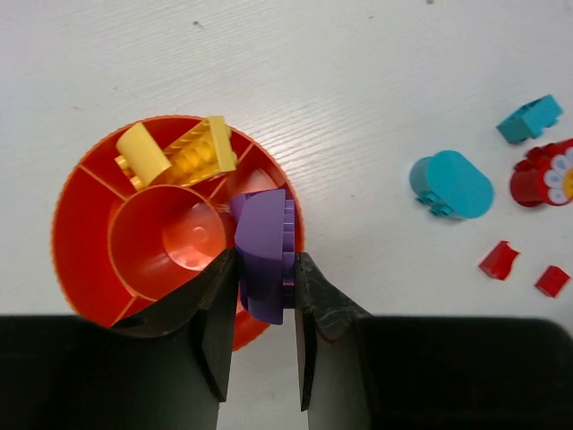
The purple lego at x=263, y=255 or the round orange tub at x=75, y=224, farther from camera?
round orange tub
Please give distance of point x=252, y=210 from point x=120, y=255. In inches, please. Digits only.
3.4
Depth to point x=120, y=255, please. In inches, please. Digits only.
7.4
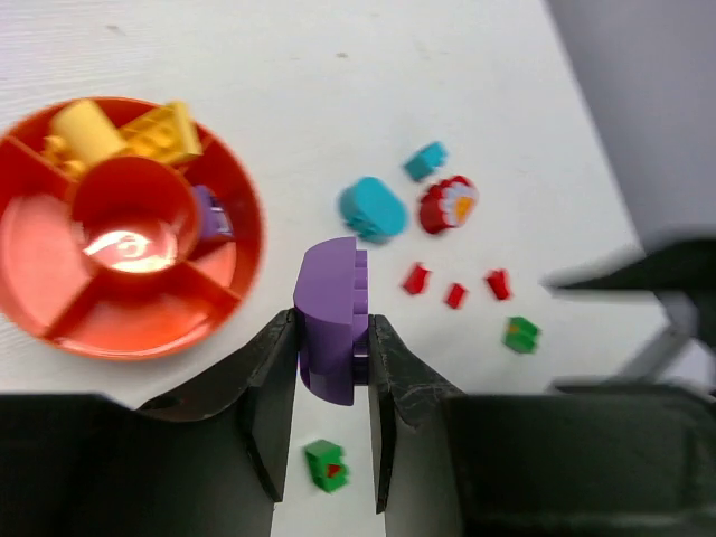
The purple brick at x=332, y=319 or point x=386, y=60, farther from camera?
point x=386, y=60
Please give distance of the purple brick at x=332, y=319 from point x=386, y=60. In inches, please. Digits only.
16.6
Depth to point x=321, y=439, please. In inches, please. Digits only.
14.8
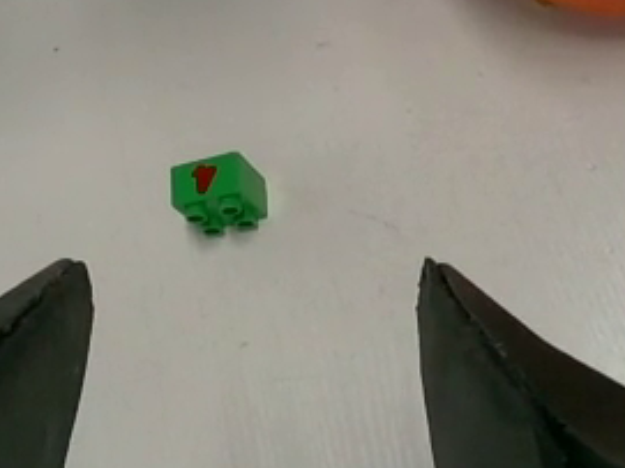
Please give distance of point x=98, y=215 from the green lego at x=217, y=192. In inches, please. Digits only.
3.4
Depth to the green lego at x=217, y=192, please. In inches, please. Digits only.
14.9
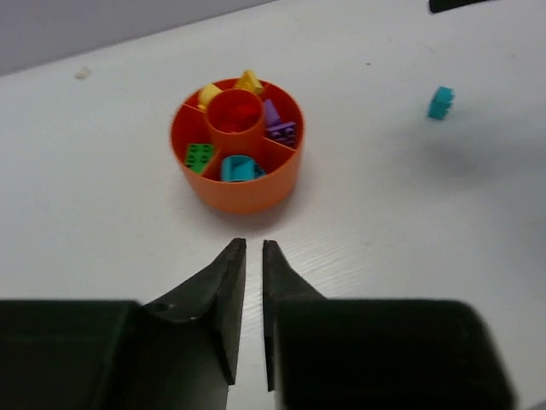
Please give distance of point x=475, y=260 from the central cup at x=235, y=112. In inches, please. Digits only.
12.8
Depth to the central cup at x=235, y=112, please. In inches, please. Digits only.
14.5
